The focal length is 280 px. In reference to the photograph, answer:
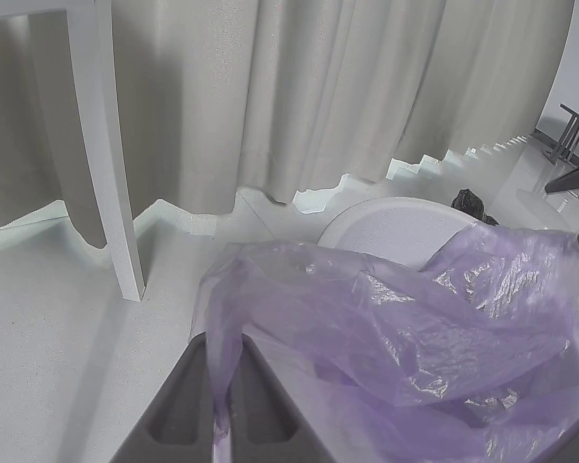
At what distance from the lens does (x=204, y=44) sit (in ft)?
0.978

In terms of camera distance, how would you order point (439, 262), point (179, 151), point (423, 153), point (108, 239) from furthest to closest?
point (423, 153)
point (179, 151)
point (108, 239)
point (439, 262)

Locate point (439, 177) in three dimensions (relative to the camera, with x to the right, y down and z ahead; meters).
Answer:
(0.517, -0.167, 0.911)

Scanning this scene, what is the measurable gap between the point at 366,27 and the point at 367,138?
0.854 ft

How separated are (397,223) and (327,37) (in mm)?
307

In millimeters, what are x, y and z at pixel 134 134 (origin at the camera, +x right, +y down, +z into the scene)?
(-219, -139, 338)

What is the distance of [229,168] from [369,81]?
32.0 centimetres

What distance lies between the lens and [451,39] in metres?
0.585

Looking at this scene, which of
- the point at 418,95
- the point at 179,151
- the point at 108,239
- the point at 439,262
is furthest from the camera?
the point at 418,95

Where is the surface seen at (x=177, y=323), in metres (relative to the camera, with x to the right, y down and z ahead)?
(-0.147, 0.130, 0.351)

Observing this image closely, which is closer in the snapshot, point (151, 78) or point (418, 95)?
point (151, 78)

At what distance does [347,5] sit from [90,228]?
0.523 metres

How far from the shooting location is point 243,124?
1.254ft

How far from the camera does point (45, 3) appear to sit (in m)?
0.069

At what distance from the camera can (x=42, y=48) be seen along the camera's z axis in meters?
0.180

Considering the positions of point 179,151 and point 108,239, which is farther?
point 179,151

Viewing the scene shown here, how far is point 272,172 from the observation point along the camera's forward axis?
52.5 cm

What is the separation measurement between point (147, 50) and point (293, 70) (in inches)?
8.91

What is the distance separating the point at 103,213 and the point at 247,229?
301mm

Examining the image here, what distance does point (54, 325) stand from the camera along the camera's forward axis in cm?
28.1

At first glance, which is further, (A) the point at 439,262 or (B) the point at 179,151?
(B) the point at 179,151

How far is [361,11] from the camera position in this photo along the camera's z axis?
1.211 ft

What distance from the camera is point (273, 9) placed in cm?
34.9
